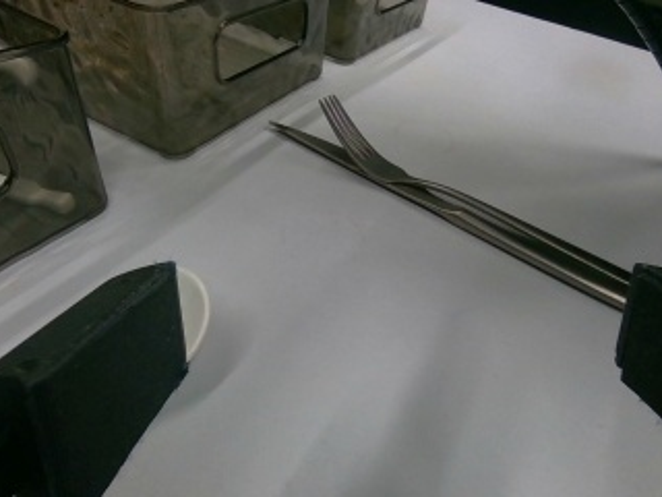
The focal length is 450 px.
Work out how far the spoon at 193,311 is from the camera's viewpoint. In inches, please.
Approx. 6.4 in

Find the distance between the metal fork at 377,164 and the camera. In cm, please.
Approx. 25.6 cm

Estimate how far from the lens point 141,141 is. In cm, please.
Approx. 24.8 cm

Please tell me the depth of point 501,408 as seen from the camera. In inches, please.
Approx. 6.4 in

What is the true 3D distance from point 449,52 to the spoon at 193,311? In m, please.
Approx. 0.346 m

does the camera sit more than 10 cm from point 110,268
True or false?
True

